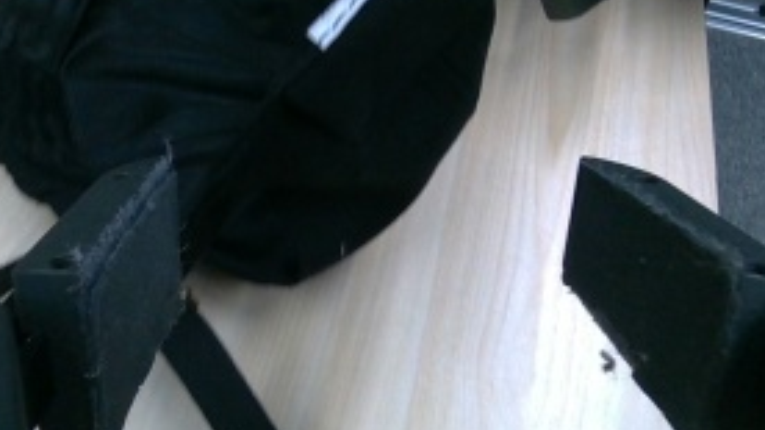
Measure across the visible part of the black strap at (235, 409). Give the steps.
Physical size ≈ 1.4 cm
Edges: (211, 426), (252, 398)
Size in the image = √((252 - 211)² + (426 - 398)²) = 50 px
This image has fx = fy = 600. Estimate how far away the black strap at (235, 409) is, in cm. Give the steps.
Distance from the camera = focal length × physical size / size in the image = 600 × 1.4 / 50 = 16.8 cm
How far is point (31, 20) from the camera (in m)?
0.249
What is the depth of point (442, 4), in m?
0.157
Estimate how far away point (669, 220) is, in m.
0.076
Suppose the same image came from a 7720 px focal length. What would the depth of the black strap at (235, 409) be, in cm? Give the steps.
Distance from the camera = focal length × physical size / size in the image = 7720 × 1.4 / 50 = 216.2 cm
